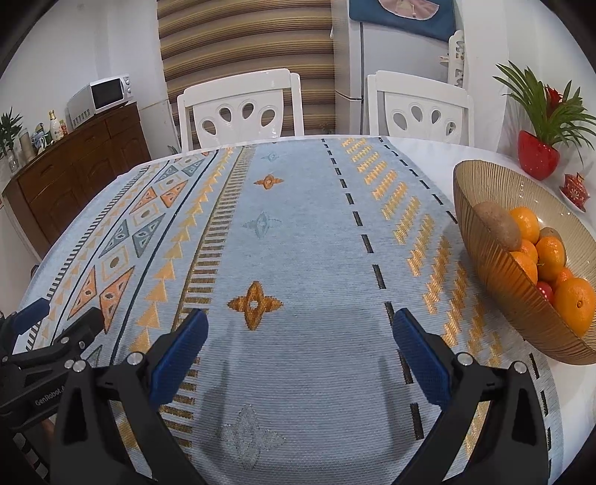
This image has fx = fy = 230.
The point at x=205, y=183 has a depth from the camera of 34.0 cm.
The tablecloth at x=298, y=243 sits 22.3 cm from the camera.
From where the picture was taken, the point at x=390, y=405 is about 11.0 cm away.
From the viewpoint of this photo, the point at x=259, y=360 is 14.1 cm away.
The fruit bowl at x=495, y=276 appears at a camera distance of 10.6 cm.
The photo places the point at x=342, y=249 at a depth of 21.3 cm.
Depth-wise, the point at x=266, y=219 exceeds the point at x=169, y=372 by 18.9 cm.
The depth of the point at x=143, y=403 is 4.2 cm.
